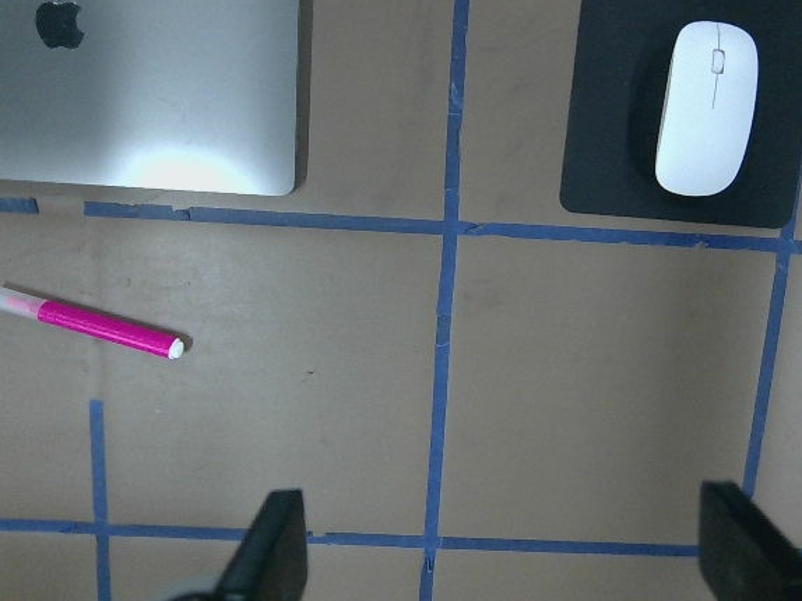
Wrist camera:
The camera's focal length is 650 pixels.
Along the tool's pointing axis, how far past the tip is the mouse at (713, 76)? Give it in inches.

About 10.6 in

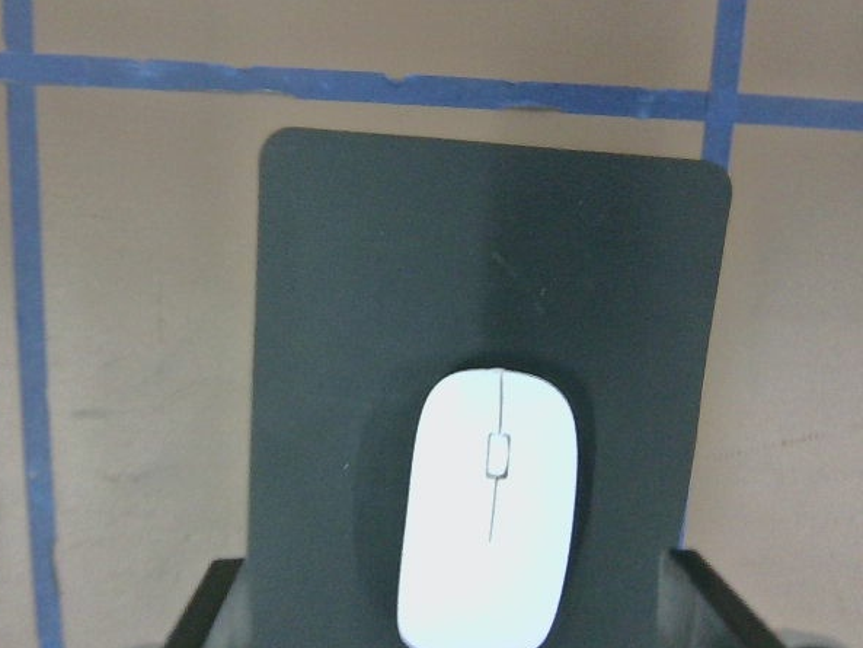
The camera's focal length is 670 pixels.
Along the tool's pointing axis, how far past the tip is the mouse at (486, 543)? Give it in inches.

About 2.7 in

